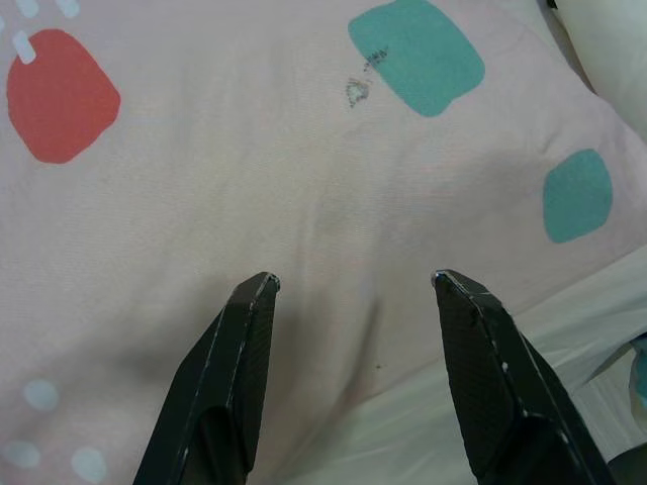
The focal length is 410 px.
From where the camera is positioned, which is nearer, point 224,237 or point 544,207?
point 224,237

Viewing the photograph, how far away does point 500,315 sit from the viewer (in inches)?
3.31

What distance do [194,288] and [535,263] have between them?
15.6 cm

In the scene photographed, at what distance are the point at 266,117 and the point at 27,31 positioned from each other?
0.104 m

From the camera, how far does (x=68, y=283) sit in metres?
0.135

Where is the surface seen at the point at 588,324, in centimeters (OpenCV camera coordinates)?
(17.2, 5.5, 26.4)

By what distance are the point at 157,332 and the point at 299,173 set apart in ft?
0.246

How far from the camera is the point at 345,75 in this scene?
15.8 centimetres

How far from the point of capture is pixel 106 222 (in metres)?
0.137

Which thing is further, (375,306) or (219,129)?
(375,306)

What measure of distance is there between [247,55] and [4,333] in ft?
0.422

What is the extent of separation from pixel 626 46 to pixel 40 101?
347 mm

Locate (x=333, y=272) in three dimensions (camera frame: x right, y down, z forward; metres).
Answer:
(0.003, 0.012, 0.155)

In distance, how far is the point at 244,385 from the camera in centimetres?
7.8

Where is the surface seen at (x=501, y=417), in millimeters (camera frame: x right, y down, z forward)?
(32, 32, 72)

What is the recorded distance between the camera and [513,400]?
0.227 feet

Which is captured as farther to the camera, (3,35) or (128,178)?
(3,35)

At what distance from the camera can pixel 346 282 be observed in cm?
15.7

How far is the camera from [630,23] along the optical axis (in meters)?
0.280

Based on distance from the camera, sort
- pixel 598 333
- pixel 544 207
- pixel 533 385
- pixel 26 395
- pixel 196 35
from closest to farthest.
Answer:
1. pixel 533 385
2. pixel 26 395
3. pixel 196 35
4. pixel 544 207
5. pixel 598 333

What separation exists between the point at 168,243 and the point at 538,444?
0.394ft

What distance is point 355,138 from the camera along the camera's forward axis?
153 millimetres

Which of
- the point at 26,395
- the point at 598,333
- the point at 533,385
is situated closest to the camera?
the point at 533,385
